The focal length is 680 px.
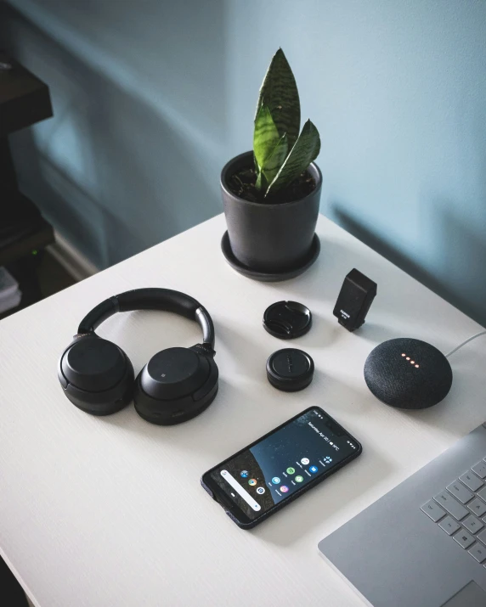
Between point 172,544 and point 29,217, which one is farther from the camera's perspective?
point 29,217

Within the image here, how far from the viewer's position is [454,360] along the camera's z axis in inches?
30.9

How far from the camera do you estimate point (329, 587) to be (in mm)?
597

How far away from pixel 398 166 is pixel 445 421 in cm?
34

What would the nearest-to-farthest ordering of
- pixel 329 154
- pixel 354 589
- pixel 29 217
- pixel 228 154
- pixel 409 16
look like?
pixel 354 589 < pixel 409 16 < pixel 329 154 < pixel 228 154 < pixel 29 217

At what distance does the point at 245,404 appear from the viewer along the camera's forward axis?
74 cm

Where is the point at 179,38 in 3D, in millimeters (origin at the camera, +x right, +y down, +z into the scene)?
(-103, -433, 1117)

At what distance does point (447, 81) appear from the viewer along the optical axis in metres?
0.77

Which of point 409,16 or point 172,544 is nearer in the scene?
point 172,544

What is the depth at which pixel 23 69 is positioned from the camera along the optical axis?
139 cm

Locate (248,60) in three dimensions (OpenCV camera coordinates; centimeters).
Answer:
(1, -36, 102)

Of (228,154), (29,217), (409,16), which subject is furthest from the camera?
(29,217)

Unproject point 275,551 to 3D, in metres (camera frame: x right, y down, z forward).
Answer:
(0.03, 0.22, 0.62)

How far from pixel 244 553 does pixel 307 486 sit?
3.5 inches

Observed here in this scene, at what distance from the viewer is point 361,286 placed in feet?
2.56

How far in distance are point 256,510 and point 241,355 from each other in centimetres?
20

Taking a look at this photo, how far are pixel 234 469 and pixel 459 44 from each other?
51 centimetres

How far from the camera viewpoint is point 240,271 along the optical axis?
881 millimetres

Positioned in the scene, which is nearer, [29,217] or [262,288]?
[262,288]

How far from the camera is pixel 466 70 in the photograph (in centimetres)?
74

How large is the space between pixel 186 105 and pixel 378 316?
571 millimetres

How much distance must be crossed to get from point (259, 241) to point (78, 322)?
0.79 feet

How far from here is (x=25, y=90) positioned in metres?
1.33
